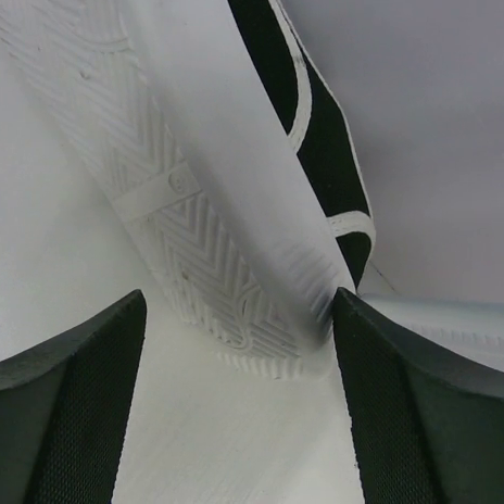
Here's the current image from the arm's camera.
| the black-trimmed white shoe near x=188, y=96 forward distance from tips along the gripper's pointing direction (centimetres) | 4 |
